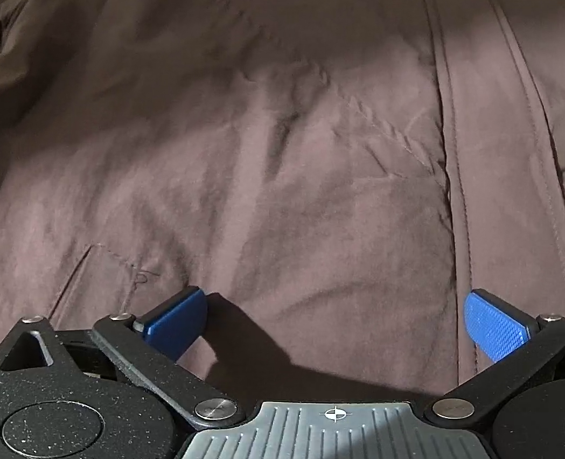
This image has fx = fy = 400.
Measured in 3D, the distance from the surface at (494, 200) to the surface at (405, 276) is 6 cm.
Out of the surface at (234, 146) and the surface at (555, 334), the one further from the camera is the surface at (234, 146).
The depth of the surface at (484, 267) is 16 cm.
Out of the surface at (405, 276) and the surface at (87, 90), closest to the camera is the surface at (405, 276).
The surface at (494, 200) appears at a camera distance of 18 cm.
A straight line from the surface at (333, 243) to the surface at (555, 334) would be 10 cm long.
